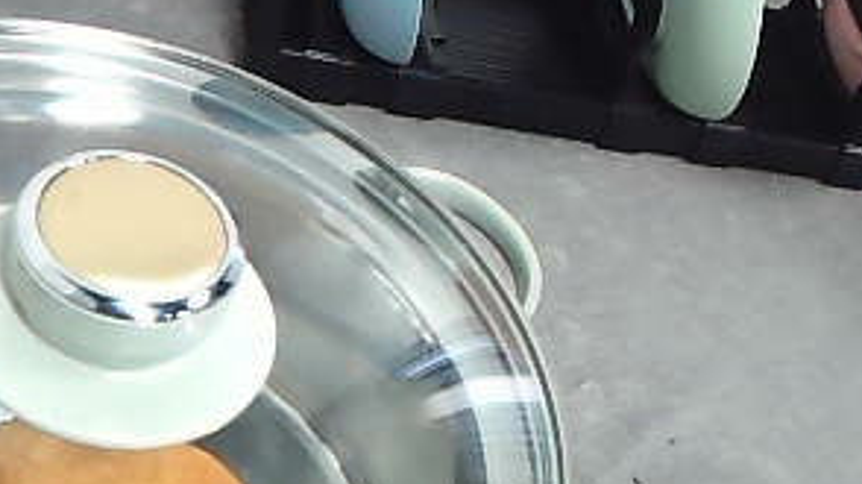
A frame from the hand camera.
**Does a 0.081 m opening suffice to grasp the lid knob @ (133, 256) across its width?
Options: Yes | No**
Yes

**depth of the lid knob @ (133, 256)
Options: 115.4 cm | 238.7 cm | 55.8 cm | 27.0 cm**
27.0 cm

